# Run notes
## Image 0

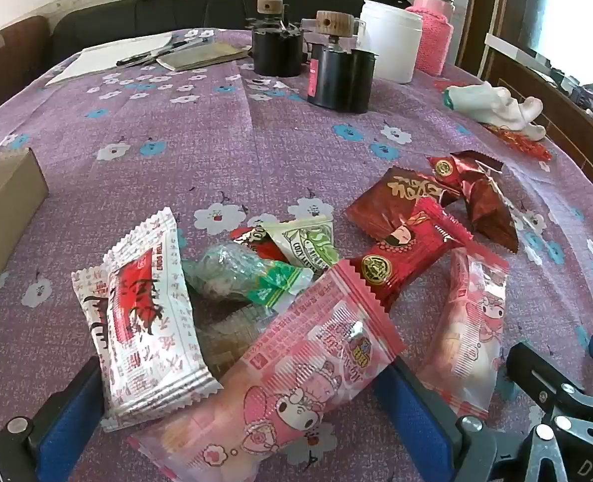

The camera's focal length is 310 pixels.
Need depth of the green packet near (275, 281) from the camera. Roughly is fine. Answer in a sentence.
The camera's distance to the green packet near (275, 281) comes out to 11 cm.
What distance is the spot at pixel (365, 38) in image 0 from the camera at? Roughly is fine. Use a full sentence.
The distance from the camera to the spot at pixel (365, 38) in image 0 is 33 cm.
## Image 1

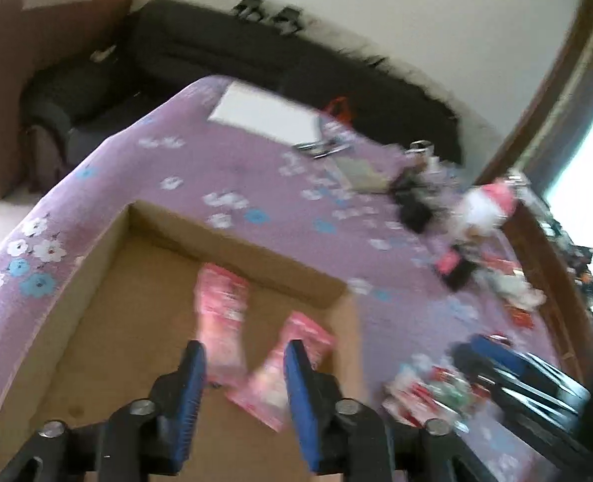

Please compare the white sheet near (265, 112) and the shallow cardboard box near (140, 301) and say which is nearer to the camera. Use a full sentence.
Comparing the white sheet near (265, 112) with the shallow cardboard box near (140, 301), the nearer to the camera is the shallow cardboard box.
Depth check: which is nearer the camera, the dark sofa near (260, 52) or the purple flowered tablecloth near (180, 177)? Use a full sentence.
Looking at the dark sofa near (260, 52) and the purple flowered tablecloth near (180, 177), what sits nearer the lens is the purple flowered tablecloth.
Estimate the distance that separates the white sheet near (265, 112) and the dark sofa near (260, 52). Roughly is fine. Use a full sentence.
The distance from the white sheet near (265, 112) to the dark sofa near (260, 52) is 95 cm.
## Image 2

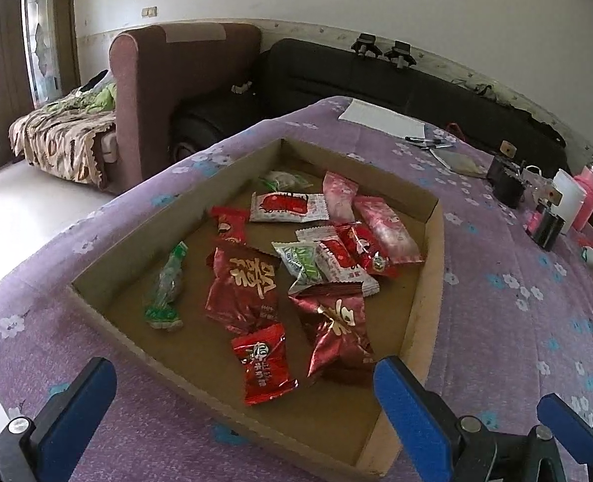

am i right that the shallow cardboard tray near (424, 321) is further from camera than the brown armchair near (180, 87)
No.
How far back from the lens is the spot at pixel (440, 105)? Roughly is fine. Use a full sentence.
The photo places the spot at pixel (440, 105) at a depth of 134 cm.
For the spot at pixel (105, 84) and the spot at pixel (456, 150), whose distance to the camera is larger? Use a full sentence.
In this photo, of the spot at pixel (105, 84) and the spot at pixel (456, 150), the more distant one is the spot at pixel (105, 84).
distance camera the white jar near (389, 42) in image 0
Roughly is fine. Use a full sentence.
Looking through the camera, the white jar near (389, 42) in image 0 is about 32 cm away.
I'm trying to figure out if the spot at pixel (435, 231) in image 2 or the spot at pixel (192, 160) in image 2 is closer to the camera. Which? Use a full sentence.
Of the two, the spot at pixel (435, 231) in image 2 and the spot at pixel (192, 160) in image 2, the one nearest the camera is the spot at pixel (435, 231) in image 2.
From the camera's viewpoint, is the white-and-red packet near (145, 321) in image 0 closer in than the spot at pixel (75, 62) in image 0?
Yes.
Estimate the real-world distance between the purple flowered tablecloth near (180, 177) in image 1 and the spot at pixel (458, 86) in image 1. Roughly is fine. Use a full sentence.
The 3D distance between the purple flowered tablecloth near (180, 177) in image 1 and the spot at pixel (458, 86) in image 1 comes to 183 cm.
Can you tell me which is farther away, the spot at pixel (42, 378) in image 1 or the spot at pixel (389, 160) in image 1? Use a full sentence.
Of the spot at pixel (42, 378) in image 1 and the spot at pixel (389, 160) in image 1, the one farther from the camera is the spot at pixel (389, 160) in image 1.
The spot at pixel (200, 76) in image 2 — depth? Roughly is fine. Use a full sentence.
Looking through the camera, the spot at pixel (200, 76) in image 2 is about 131 cm away.
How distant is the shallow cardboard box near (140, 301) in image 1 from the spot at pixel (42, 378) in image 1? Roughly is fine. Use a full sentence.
A string stretched from the spot at pixel (42, 378) in image 1 to the shallow cardboard box near (140, 301) in image 1 would measure 9 cm.
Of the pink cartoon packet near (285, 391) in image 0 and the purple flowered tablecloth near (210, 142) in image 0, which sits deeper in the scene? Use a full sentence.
Of the pink cartoon packet near (285, 391) in image 0 and the purple flowered tablecloth near (210, 142) in image 0, the one farther from the camera is the purple flowered tablecloth.
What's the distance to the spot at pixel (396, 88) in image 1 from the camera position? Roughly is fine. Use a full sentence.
From the look of it, the spot at pixel (396, 88) in image 1 is 138 cm from the camera.
